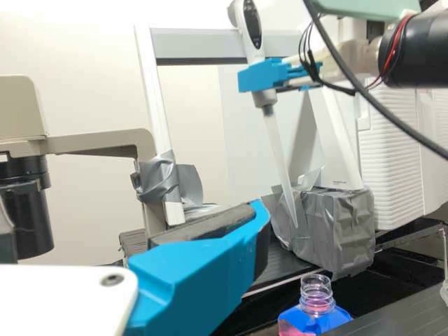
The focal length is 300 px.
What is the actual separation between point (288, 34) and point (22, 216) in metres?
0.457

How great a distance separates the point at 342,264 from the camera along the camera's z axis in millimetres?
450

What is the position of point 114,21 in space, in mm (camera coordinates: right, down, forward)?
(-376, -503, 1059)

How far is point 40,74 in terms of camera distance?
0.997m

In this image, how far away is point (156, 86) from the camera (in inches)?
16.18

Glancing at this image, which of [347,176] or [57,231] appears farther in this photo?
[57,231]

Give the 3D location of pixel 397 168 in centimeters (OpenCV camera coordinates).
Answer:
(27.8, 0.1, 49.6)

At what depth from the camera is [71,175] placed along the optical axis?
107.7 centimetres

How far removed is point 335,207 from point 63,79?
0.961 m

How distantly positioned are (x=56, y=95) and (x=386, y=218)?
1012mm

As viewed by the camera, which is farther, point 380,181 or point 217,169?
point 217,169

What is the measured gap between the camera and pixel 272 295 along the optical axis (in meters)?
0.472

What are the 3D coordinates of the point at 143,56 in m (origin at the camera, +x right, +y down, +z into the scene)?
(-0.111, -0.154, 0.422)

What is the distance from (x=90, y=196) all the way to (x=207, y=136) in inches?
18.47

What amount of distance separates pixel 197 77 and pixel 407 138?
0.742 m

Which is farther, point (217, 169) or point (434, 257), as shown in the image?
point (217, 169)

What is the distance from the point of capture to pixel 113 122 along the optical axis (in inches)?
41.73

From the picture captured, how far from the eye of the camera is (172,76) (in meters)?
1.074

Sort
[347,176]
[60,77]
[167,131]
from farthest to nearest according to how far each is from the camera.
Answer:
[60,77]
[347,176]
[167,131]

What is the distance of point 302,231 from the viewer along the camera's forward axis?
0.499 meters

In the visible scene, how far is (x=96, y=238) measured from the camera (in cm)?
111.5

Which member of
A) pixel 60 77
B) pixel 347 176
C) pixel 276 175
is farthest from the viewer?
pixel 60 77

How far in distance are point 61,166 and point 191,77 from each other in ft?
1.791
